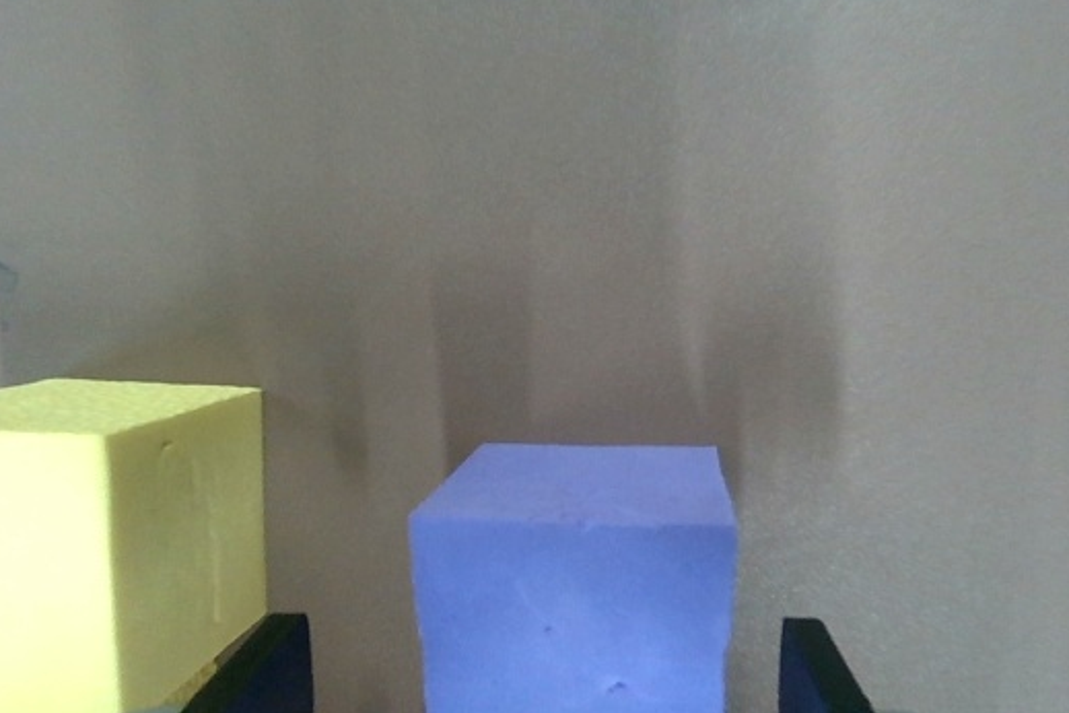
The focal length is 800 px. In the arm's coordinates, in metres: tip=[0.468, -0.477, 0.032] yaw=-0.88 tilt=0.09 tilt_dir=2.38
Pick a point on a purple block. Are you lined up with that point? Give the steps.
Purple block: at (573, 631)
Going straight down, the gripper lands at: (545, 663)
Offset right in the picture: about 0.008 m
Offset up in the picture: about 0.018 m
Picture right, in the arm's axes = (cos(yaw), sin(yaw)) = (cos(-0.88), sin(-0.88)) = (0.637, -0.771)
Picture up, in the arm's axes = (-sin(yaw), cos(yaw)) = (0.771, 0.637)
Move = offset right * picture right + offset up * picture up = 0.008 * (0.637, -0.771) + 0.018 * (0.771, 0.637) = (0.019, 0.005) m
New position = tip + move = (0.468, -0.477) + (0.019, 0.005) = (0.487, -0.472) m
Length of the move = sqrt(0.019^2 + 0.005^2) = 0.01965 m
Lined up (within 0.02 m)? 0.01965 < 0.02, so yes
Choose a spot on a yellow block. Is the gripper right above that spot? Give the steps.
Yellow block: at (91, 549)
Going straight down, the gripper lands at: (545, 663)
Offset right in the picture: about -0.087 m
Offset up in the picture: about 0.029 m
Picture right, in the arm's axes = (cos(yaw), sin(yaw)) = (cos(-0.88), sin(-0.88)) = (0.637, -0.771)
Picture up, in the arm's axes = (-sin(yaw), cos(yaw)) = (0.771, 0.637)
Move = offset right * picture right + offset up * picture up = -0.087 * (0.637, -0.771) + 0.029 * (0.771, 0.637) = (-0.033, 0.086) m
New position = tip + move = (0.468, -0.477) + (-0.033, 0.086) = (0.435, -0.391) m
Length of the move = sqrt((-0.033)^2 + 0.086^2) = 0.092 m
Lined up (within 0.02 m)? 0.092 >= 0.02, so no
